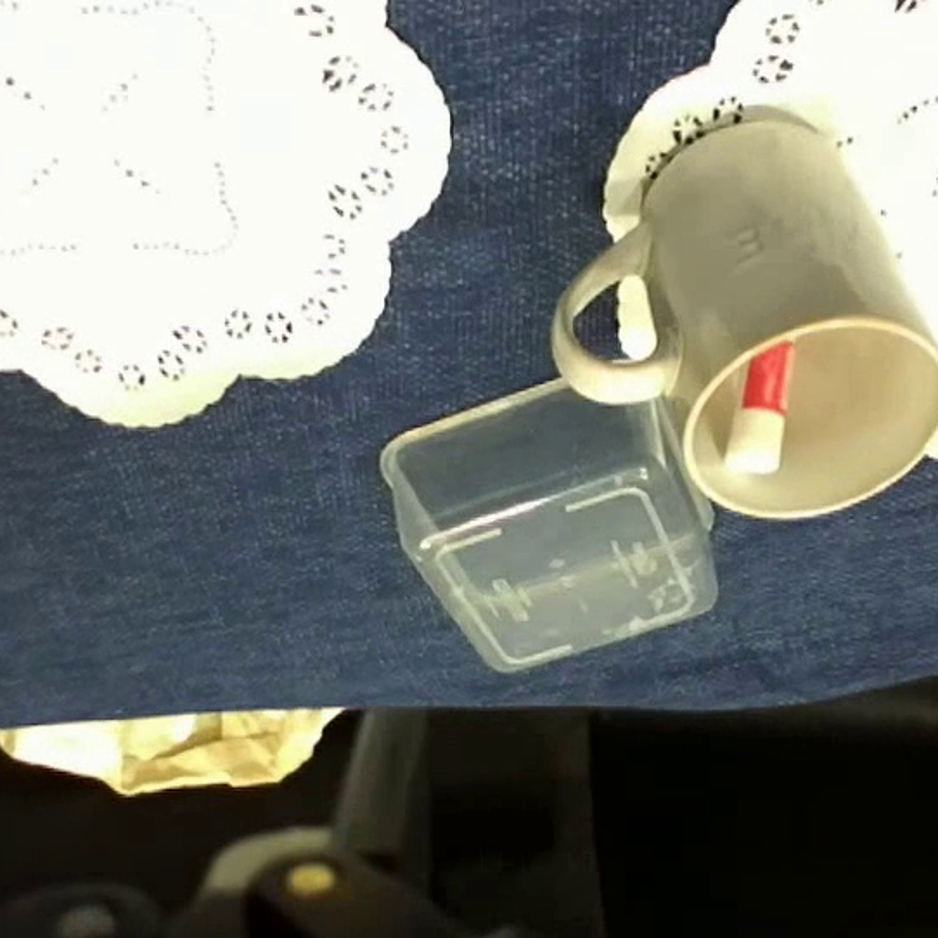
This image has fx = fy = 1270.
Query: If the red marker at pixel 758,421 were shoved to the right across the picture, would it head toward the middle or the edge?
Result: the edge
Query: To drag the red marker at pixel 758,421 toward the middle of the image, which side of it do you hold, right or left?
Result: left
